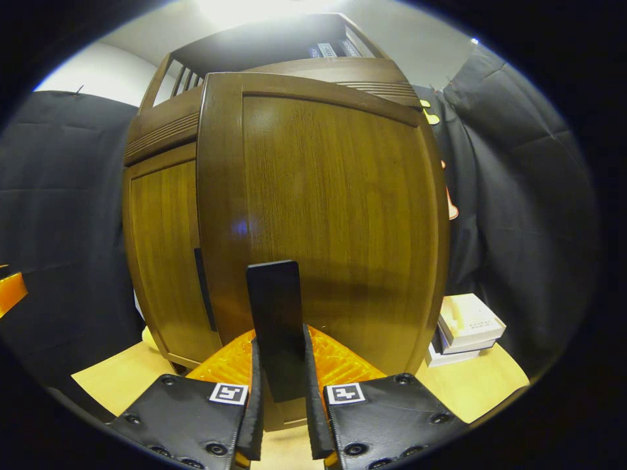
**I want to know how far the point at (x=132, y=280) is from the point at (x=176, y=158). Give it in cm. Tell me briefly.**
~28.6 centimetres

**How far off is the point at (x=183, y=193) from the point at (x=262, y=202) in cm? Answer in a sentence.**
They're about 19.8 centimetres apart.

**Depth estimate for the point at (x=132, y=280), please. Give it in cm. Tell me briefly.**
Roughly 29.7 centimetres from the viewpoint.

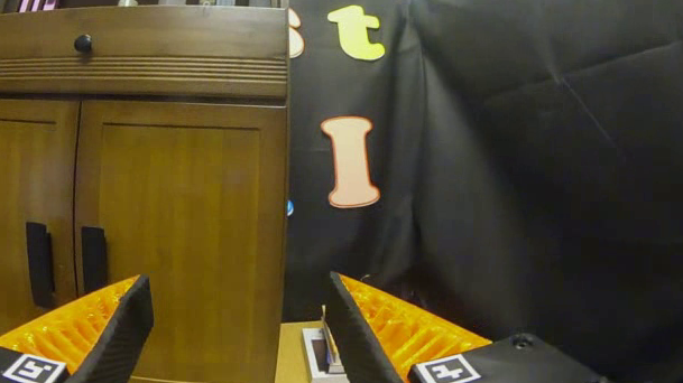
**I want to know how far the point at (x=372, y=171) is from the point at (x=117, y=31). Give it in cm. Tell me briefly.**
~89.5 centimetres

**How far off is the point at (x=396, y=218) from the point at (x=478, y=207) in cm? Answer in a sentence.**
They're about 31.1 centimetres apart.

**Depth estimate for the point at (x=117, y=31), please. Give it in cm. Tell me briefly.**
Roughly 36.6 centimetres from the viewpoint.

